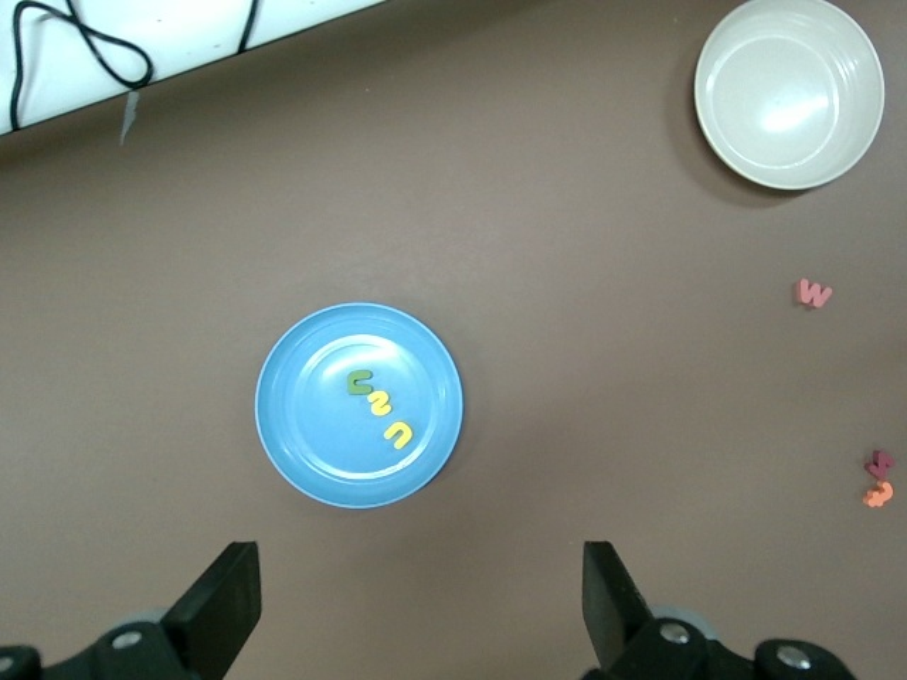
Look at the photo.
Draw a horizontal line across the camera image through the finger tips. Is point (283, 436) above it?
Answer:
Yes.
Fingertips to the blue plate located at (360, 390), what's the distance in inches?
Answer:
Estimated at 15.5 inches.
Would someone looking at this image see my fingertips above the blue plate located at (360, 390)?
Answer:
No.
